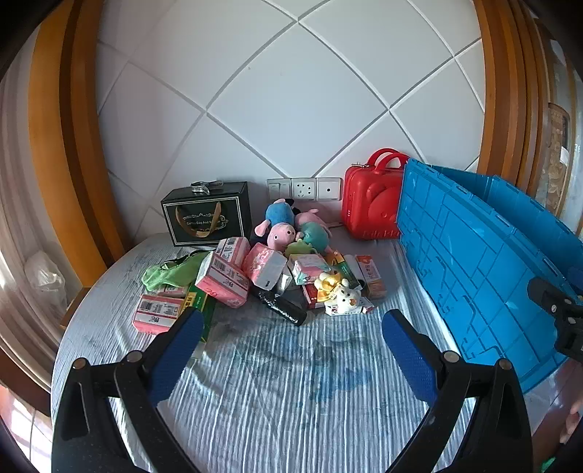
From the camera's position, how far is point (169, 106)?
0.471 m

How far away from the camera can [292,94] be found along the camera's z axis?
18.51 inches

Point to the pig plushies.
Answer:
(281, 233)

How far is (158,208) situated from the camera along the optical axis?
60.8 cm

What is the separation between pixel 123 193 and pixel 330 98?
663 millimetres

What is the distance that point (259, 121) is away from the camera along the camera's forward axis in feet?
1.692

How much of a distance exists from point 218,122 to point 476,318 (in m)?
0.726

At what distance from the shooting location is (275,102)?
1.587 ft

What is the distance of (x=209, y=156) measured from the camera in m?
0.581

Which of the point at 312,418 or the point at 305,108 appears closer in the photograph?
the point at 312,418

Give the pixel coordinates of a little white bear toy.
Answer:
(346, 298)

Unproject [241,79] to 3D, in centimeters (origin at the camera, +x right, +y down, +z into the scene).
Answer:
(-12.6, -43.2, 45.1)

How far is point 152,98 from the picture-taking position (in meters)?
0.433

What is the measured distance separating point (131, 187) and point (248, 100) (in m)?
0.429

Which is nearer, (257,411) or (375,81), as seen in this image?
(257,411)

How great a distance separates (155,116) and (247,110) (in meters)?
0.271

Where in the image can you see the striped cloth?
[277,382]

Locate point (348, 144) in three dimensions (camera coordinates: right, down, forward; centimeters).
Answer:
(15.4, -26.6, 53.3)

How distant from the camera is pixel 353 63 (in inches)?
15.69

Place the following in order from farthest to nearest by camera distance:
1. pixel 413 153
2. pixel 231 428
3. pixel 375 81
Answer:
pixel 413 153 → pixel 375 81 → pixel 231 428
